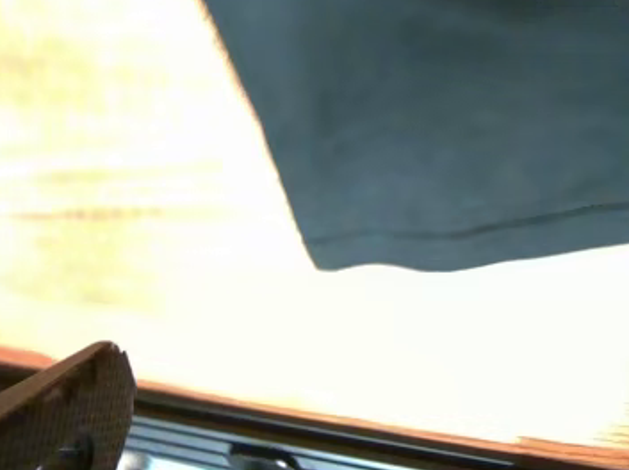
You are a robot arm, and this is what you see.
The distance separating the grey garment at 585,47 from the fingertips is 12.7 cm.
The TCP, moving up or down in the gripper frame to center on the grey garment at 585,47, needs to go 2.9 cm up.
